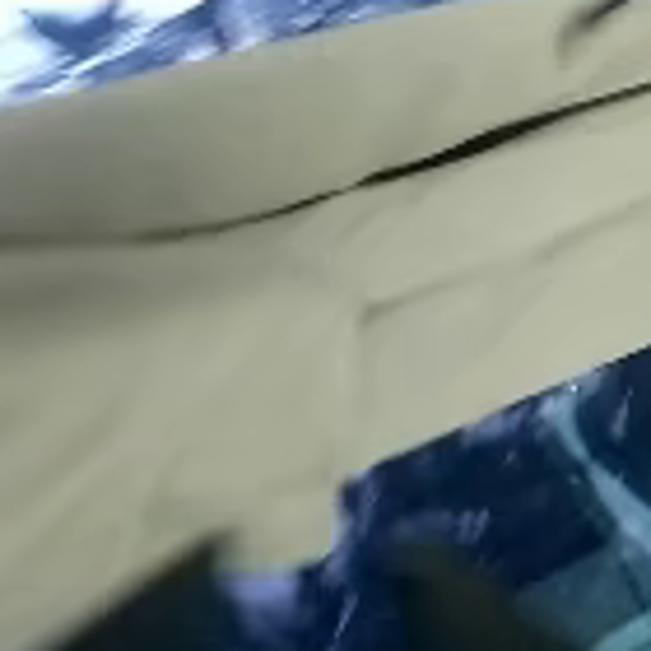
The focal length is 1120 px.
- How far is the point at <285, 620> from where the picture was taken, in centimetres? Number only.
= 41.1
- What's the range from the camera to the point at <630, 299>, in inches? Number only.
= 18.3
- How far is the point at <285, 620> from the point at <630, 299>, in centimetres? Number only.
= 19.2
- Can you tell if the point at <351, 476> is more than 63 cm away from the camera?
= No.
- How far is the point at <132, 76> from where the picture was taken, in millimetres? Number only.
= 346
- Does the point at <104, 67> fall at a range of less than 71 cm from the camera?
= Yes.
